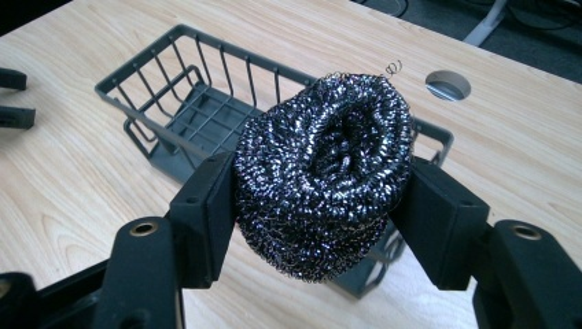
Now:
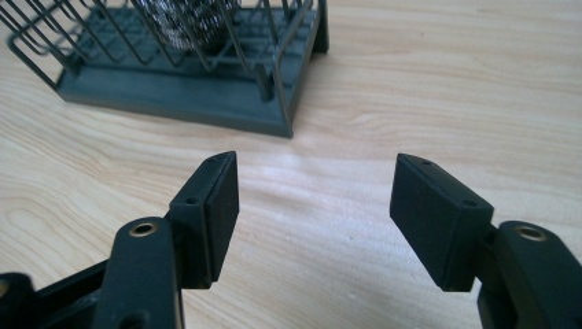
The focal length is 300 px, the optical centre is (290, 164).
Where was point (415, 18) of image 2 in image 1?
[487, 190]
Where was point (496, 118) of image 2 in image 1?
out of view
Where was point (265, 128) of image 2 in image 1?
[338, 283]
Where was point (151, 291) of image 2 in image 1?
on the gripper
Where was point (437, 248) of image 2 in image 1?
on the gripper
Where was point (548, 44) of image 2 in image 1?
out of view
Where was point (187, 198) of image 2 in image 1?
on the gripper
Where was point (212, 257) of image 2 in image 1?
on the gripper
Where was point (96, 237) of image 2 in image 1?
out of view
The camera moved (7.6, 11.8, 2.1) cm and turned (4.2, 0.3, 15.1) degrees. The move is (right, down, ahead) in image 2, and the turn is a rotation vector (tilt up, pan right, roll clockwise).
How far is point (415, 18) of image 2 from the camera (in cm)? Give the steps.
In image 1: (487, 190)
Lens distortion: small
Without the rotation = (487, 190) rotated by (-4.2, -0.3, -15.1) degrees = (488, 160)
Shift in y = 160 - 18 = 142 px
Pixels from centre = 160 - 164 = -4 px
Depth = (focal length × move down - pixels from centre × move ahead) / shift = (300 × 11.8 - (-4) × 2.1) / 142 = (3540 - (-8.4)) / 142 = 3548.4 / 142 = 25.0 cm
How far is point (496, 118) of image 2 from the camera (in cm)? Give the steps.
In image 1: out of view, so can't triangulate
Estimated depth ≈ 17.8 cm
